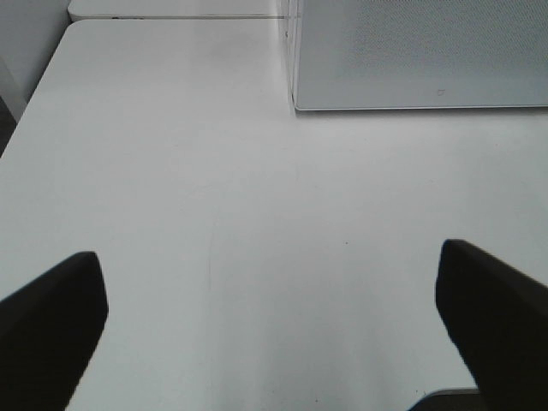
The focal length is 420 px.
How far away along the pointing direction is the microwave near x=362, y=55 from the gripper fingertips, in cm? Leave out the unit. 39.1
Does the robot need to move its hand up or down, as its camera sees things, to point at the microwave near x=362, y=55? up
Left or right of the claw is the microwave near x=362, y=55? right
